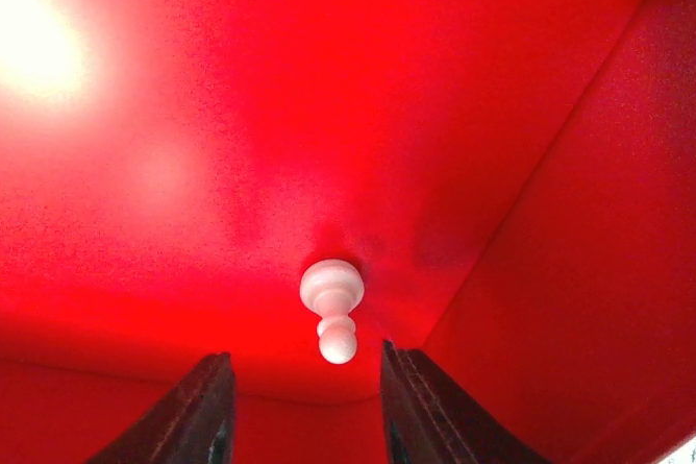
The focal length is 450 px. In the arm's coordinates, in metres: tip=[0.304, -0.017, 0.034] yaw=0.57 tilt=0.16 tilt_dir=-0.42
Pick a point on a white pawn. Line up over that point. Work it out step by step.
White pawn: at (332, 286)
Going straight down, the gripper lands at: (315, 354)
Gap right in the image ≈ 0.005 m
Gap up in the image ≈ 0.008 m
Image right, in the arm's axes = (cos(yaw), sin(yaw)) = (cos(0.57), sin(0.57)) = (0.842, 0.540)
Image up, in the arm's axes = (-sin(yaw), cos(yaw)) = (-0.540, 0.842)
Move = gap right * image right + gap up * image up = 0.005 * (0.842, 0.540) + 0.008 * (-0.540, 0.842) = (0.000, 0.009) m
Target = tip + move = (0.304, -0.017) + (0.000, 0.009) = (0.304, -0.008) m
Distance to move = sqrt(0.000^2 + 0.009^2) = 0.009 m
Lined up to begin with (within 0.02 m)? 0.009 < 0.02, so yes
